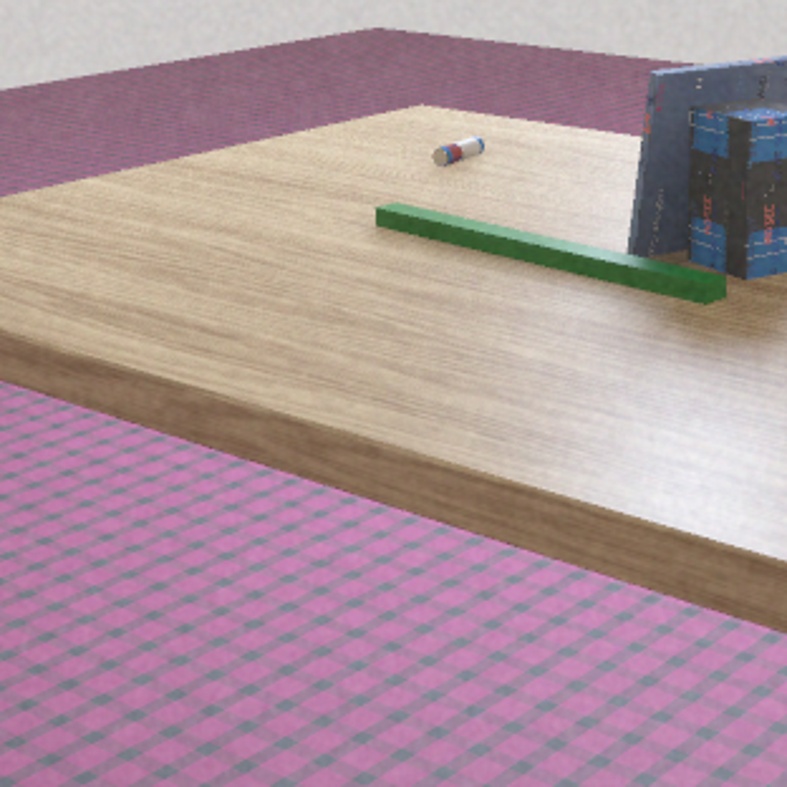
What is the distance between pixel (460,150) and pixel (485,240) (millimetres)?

258

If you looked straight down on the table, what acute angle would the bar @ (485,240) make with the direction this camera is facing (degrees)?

43

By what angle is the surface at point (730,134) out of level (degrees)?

90

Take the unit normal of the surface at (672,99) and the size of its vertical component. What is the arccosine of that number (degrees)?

79

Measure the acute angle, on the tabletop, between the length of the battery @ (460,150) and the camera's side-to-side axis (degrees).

55

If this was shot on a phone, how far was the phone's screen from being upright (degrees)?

19

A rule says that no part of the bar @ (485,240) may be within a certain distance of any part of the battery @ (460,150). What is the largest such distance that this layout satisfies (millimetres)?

163

